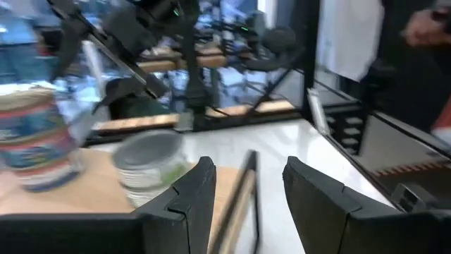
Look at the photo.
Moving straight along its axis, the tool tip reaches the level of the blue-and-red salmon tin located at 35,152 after 17 cm.
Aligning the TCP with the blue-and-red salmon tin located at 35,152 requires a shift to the left.
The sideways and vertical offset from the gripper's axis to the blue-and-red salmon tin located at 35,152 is 26 cm to the left and 7 cm down.
